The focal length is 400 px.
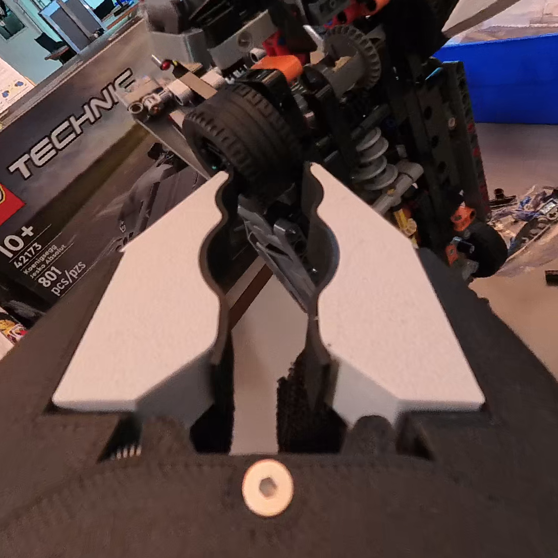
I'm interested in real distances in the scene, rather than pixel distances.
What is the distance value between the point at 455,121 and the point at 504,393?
0.155 metres

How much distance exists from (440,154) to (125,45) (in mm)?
259

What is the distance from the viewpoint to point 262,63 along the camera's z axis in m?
0.129

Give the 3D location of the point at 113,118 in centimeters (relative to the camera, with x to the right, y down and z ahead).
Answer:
(-13.5, -13.2, 30.5)

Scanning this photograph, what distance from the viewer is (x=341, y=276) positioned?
0.088 metres

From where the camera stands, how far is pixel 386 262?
91mm

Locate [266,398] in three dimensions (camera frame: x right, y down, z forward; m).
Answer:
(-0.011, 0.095, 0.356)

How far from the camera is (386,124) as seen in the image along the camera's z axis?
16.3 centimetres

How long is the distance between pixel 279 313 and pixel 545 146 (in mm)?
295

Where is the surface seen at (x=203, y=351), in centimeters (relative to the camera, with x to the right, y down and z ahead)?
(-1.3, 1.2, 7.3)

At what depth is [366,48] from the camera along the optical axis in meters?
0.132

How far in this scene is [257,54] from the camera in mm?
136

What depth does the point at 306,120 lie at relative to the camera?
0.448 feet

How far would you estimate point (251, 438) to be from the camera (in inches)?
13.52

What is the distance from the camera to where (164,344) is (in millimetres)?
74

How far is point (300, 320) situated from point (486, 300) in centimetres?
16.1

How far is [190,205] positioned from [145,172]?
0.857 feet
